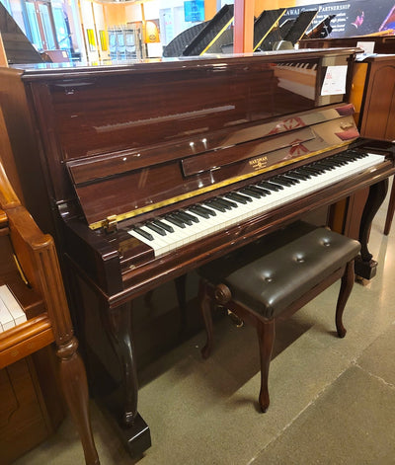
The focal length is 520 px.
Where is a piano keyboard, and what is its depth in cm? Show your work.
Position in the image: (248, 201)
Edges: (139, 239), (382, 156)
Size in pixels = sqrt((382 - 139)**2 + (239 - 156)**2) = 257 px
Physical size ~ 90.8 cm
Depth = focal length * physical size / size in pixels = 520 * 90.8 / 257 = 183.7 cm
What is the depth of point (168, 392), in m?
2.083
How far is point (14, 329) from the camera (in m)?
1.402
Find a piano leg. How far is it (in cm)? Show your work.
Position in the image: (129, 379)
Edges: (118, 308), (135, 456)
Size in pixels = sqrt((135 - 118)**2 + (456 - 308)**2) = 149 px
Physical size ~ 50.1 cm
Depth = focal length * physical size / size in pixels = 520 * 50.1 / 149 = 174.8 cm
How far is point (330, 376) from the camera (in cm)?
212.1
